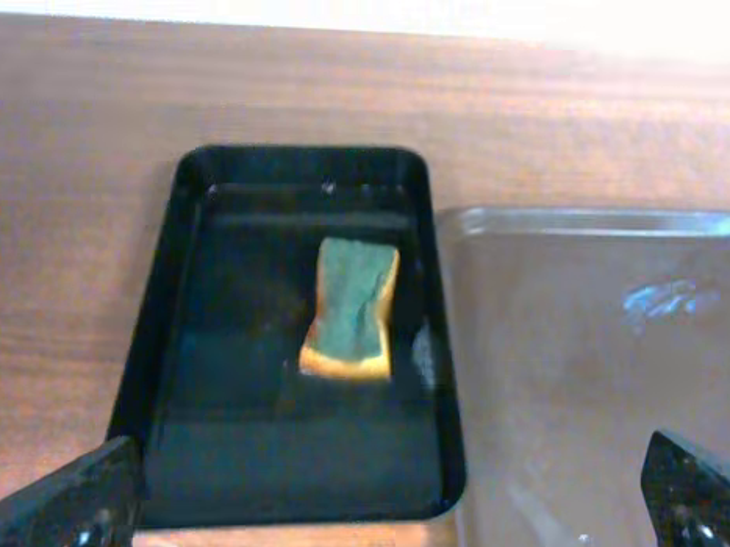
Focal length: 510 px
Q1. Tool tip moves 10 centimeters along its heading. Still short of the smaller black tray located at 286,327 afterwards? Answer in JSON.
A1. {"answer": true}

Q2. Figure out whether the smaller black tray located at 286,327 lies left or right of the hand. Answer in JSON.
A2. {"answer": "left"}

